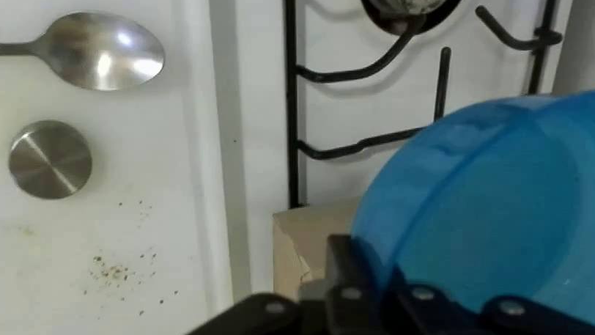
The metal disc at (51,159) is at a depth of 0.302 m.
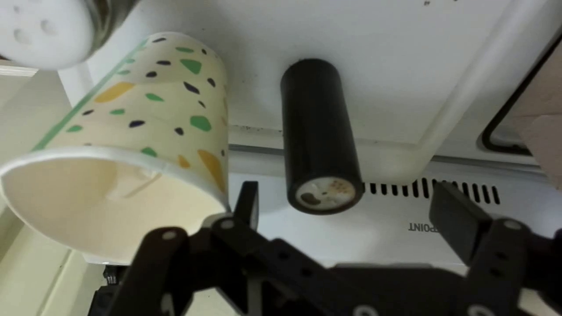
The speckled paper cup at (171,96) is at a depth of 0.145 m.
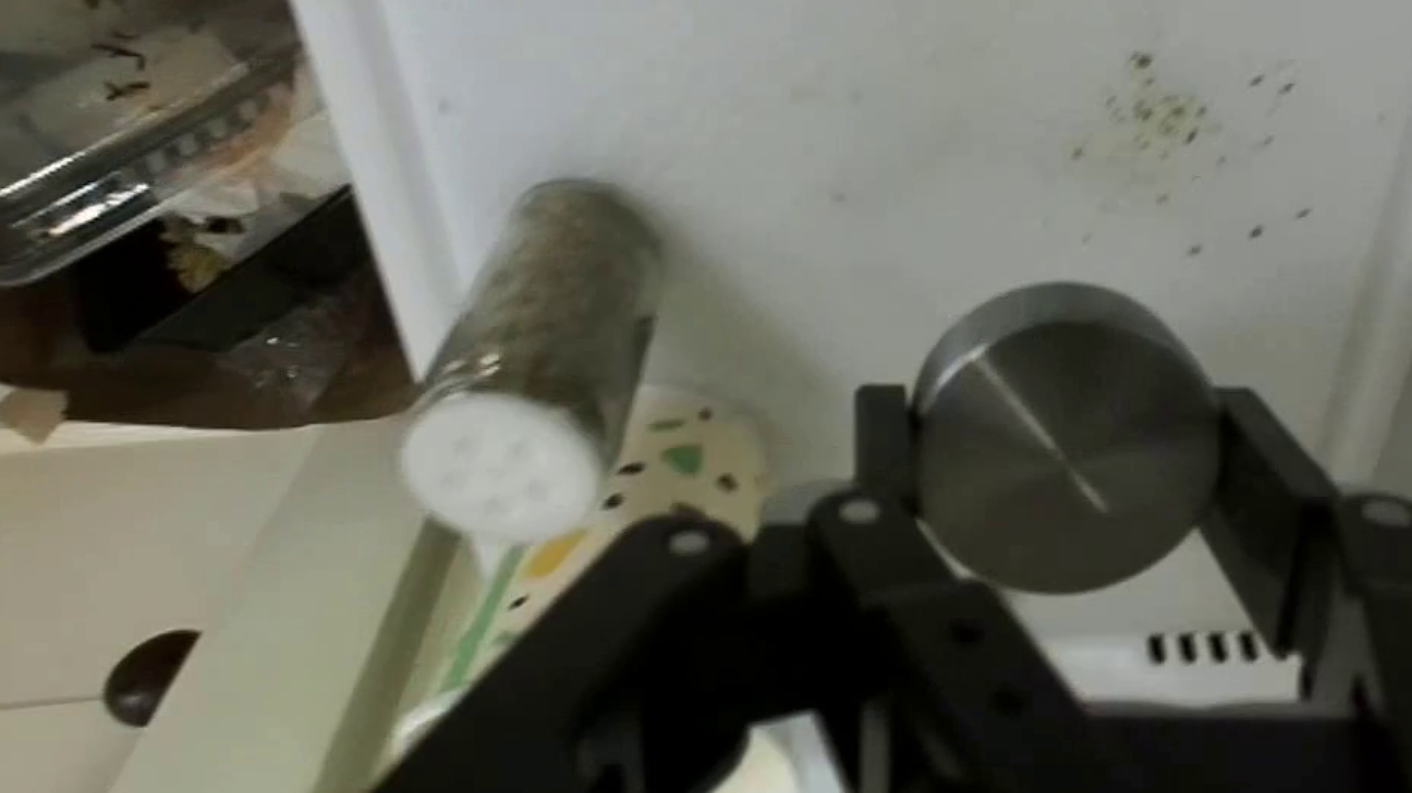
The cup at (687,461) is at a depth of 0.296 m.
